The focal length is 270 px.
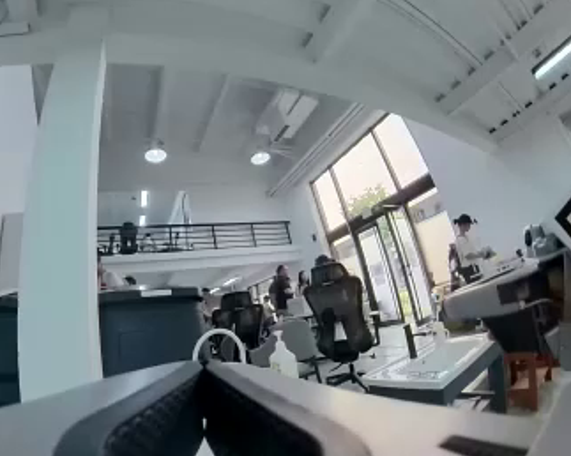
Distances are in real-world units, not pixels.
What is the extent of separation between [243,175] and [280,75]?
16.495ft

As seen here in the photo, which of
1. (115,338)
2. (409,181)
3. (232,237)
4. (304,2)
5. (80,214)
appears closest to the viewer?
(80,214)

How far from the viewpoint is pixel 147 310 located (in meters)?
0.95

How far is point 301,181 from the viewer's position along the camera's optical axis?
23.586 ft

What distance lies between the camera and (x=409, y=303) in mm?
5173

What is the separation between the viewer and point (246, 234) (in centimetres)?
629.6

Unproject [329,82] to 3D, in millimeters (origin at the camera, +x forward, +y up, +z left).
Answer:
(1893, 1052, -362)

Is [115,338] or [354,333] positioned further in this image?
[354,333]

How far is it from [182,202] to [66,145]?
542.2cm

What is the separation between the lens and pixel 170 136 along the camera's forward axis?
205.16 inches

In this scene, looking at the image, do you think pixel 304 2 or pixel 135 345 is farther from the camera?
pixel 304 2

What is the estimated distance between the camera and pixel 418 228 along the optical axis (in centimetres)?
530.8

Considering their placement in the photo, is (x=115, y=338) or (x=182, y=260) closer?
(x=115, y=338)

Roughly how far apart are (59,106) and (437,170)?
5165 millimetres

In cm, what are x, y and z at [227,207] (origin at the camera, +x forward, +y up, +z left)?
(624.9, 49.1, 135.6)

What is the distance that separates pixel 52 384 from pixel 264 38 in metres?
2.11

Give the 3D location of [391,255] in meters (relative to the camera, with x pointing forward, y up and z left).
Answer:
(5.539, -0.534, -2.148)

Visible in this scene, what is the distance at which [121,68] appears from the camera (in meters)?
3.49

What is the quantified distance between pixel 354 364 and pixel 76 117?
117.01 inches

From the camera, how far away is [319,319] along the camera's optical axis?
2.36 metres

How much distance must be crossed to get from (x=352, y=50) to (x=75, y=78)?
192.8 centimetres

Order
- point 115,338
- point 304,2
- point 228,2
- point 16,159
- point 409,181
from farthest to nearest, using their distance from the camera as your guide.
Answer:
1. point 409,181
2. point 16,159
3. point 304,2
4. point 228,2
5. point 115,338

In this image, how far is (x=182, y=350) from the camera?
38.85 inches
